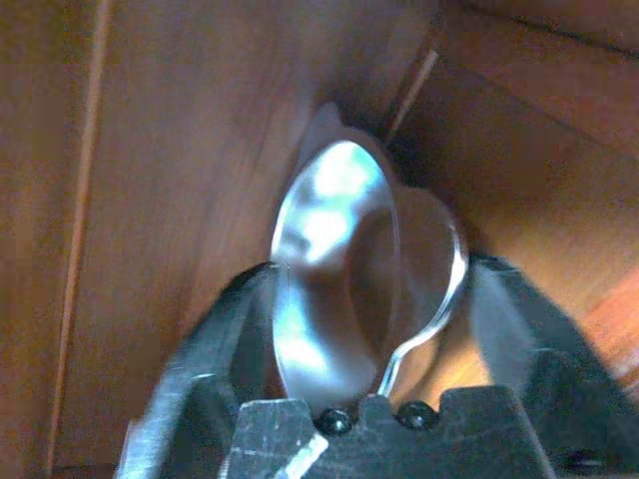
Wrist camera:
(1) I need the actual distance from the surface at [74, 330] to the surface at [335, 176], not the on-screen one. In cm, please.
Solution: 19.4
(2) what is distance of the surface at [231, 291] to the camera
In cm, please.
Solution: 9.9
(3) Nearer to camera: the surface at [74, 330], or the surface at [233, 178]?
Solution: surface at [233, 178]
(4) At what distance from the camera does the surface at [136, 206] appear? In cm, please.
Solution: 20.4
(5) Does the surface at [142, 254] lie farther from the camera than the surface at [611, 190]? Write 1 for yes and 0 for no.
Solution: 1
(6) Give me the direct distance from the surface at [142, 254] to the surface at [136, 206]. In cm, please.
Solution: 3.4
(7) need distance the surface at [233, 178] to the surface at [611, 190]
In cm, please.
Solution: 16.3
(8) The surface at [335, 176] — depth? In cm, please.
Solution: 18.0
